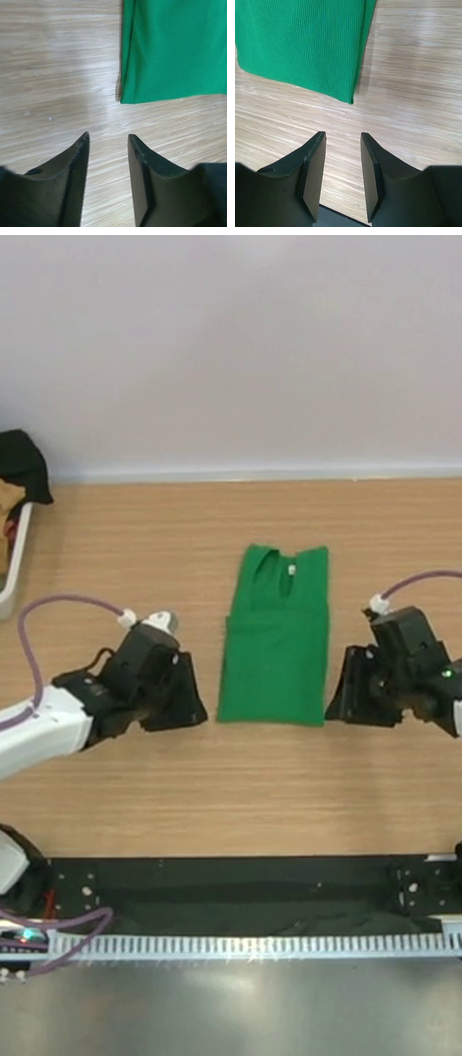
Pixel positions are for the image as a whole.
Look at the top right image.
end effector lateral offset to the green hem at pixel (300,39) - 1.5 in to the left
the green hem at pixel (300,39) forward offset from fingertips along the approach axis - 3.0 in
